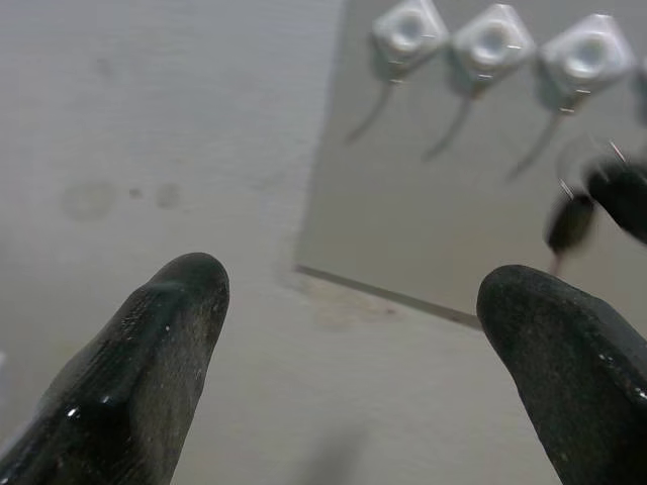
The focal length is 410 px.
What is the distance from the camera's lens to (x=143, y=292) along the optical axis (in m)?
0.07

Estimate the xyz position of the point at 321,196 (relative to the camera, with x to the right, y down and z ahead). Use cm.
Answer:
(-0.3, -4.2, 35.7)

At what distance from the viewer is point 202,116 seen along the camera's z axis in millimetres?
379

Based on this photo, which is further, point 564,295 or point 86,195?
point 86,195

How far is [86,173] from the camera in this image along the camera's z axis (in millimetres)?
434

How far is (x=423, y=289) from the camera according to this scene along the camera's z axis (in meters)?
0.34

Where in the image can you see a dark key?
(571, 221)

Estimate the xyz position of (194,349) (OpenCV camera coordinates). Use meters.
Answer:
(-0.026, 0.020, 0.081)

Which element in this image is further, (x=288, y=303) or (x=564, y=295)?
(x=288, y=303)

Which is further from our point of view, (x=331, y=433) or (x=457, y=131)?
(x=331, y=433)

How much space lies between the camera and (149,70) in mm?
386

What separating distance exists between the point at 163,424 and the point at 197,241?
35.6cm

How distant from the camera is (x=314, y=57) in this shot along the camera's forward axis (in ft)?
1.10

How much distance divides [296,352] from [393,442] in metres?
0.12

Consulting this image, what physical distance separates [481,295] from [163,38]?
0.39 meters

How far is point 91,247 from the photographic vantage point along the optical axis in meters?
0.45

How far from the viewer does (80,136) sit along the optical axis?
42.7 cm

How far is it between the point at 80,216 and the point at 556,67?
0.47 metres
